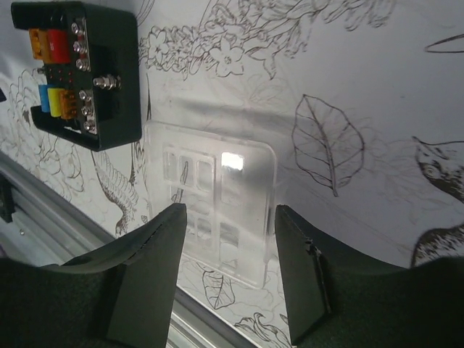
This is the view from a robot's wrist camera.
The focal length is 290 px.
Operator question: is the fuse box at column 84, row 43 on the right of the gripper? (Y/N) N
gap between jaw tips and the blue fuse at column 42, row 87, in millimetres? 162 millimetres
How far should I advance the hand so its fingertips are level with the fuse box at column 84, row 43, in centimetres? 8.3 centimetres
